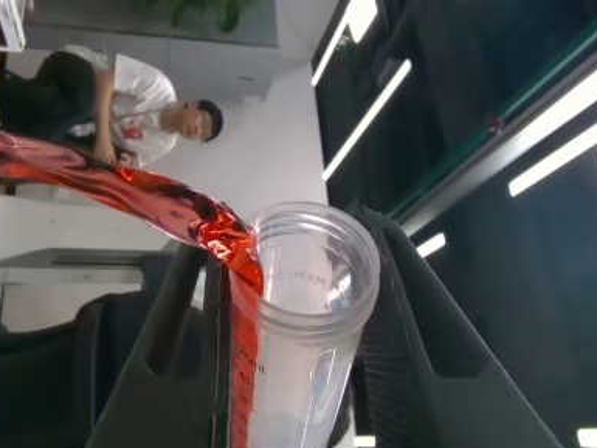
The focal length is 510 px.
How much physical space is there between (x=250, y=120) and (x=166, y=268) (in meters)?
2.166

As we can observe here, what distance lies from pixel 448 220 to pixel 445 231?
0.093 meters

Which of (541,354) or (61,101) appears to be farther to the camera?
(541,354)

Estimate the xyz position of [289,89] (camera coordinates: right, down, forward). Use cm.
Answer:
(-8.4, -105.8, 402.3)

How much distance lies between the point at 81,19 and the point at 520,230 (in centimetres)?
306.9

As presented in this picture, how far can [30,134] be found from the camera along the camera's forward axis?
1.904 metres

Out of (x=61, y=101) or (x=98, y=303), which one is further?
(x=61, y=101)

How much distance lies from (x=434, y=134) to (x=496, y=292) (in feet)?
4.256

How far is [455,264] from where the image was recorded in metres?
3.988

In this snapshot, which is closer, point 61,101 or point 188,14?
point 61,101

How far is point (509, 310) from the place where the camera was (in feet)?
11.615

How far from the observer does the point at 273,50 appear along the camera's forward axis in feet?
10.940

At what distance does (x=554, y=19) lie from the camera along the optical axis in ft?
10.439

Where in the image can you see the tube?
(295, 335)

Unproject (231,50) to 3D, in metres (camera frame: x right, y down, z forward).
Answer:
(-0.436, -1.114, 3.260)

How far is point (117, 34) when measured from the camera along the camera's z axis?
2.985 metres

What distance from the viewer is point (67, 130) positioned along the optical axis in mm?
2028

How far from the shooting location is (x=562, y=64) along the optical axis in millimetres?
2770
